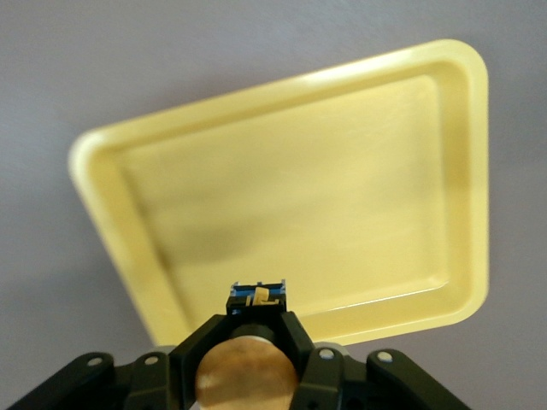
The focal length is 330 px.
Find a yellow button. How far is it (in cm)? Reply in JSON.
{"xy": [247, 369], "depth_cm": 11.8}
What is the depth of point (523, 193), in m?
0.304
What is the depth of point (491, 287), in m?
0.344
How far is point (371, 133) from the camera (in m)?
0.286
